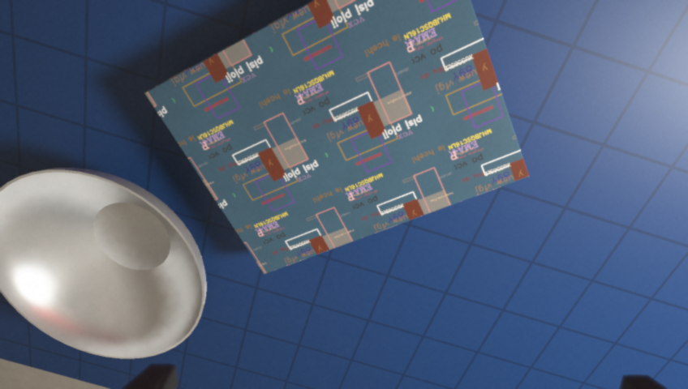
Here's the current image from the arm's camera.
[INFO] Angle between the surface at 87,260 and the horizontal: 35 deg
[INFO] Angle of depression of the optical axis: 64 deg
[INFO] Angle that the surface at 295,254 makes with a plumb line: 90 deg
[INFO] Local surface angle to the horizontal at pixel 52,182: 49 deg
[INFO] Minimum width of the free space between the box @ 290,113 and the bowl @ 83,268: 0.029 m
